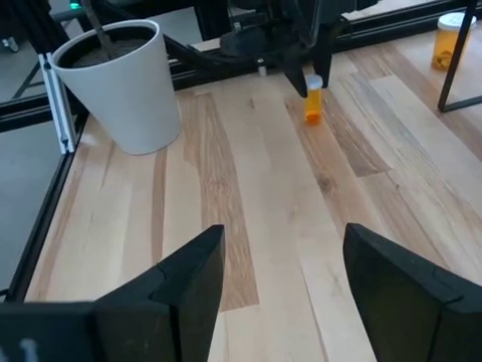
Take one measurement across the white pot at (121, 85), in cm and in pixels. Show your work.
True span ~ 11.4 cm
Edges: (80, 99), (171, 79)
Apparent span = sqrt((171 - 80)**2 + (99 - 79)**2) = 93 px
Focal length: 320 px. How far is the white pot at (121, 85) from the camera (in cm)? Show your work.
Depth = focal length * true span / apparent span = 320 * 11.4 / 93 = 39.2 cm
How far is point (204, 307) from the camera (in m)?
0.078
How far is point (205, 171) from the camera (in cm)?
41.3
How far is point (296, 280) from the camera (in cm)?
29.2
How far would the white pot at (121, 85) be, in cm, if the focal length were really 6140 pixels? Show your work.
Depth = focal length * true span / apparent span = 6140 * 11.4 / 93 = 752.6 cm
